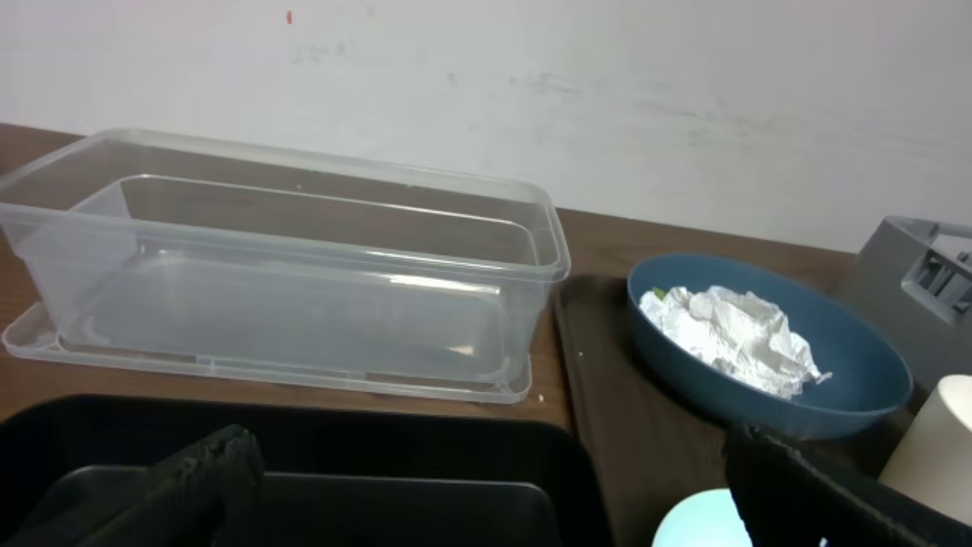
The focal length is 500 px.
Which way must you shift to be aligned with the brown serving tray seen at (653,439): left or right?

Pretty sure it's right.

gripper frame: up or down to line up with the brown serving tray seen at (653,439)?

Go down.

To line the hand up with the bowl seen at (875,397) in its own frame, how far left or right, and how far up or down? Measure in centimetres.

To line the gripper up with the bowl seen at (875,397) in its own frame, it should move 26.9 cm right and 15.5 cm down.

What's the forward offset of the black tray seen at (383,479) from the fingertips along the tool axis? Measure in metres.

Roughly 0.117 m ahead of the tips.

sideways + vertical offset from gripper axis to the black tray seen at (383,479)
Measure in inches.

The gripper should go 2.2 in left and 5.6 in down.

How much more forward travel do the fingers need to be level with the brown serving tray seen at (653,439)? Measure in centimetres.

16.9 cm in the pointing direction.

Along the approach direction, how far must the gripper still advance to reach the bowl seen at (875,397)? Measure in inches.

It's 7.8 in.

